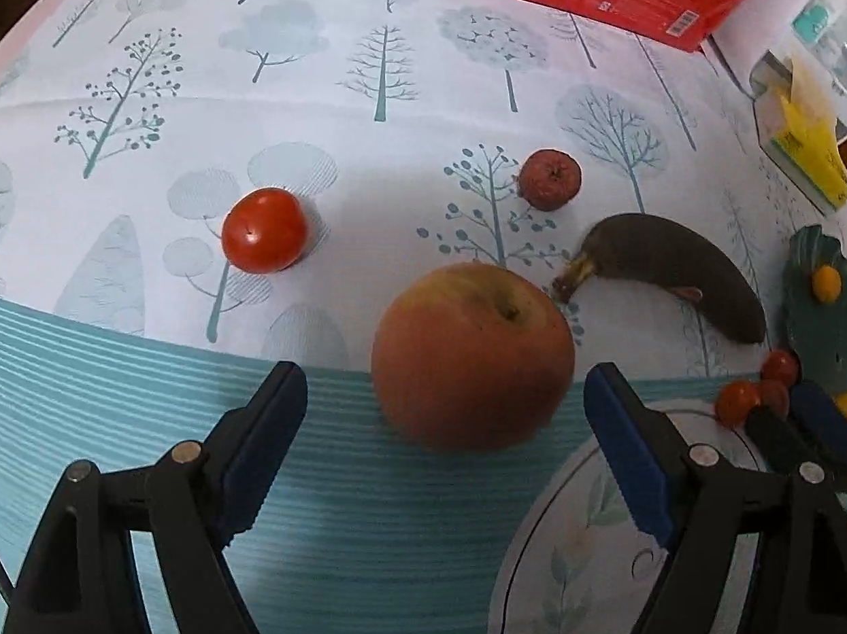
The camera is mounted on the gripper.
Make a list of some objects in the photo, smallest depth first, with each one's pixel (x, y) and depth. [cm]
1. red apple: [469, 356], 11.6 cm
2. red cherry tomato: [267, 230], 14.8 cm
3. red cherry tomato: [735, 401], 17.5 cm
4. red cherry tomato: [782, 365], 19.3 cm

